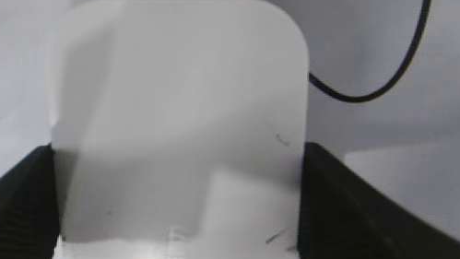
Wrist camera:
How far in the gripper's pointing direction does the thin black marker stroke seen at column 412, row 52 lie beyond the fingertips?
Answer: 2.3 cm.
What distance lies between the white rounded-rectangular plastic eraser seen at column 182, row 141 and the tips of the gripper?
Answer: 1.6 cm.
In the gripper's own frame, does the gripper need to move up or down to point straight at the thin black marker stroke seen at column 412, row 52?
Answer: Up.
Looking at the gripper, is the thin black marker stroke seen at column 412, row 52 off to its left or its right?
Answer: Right.
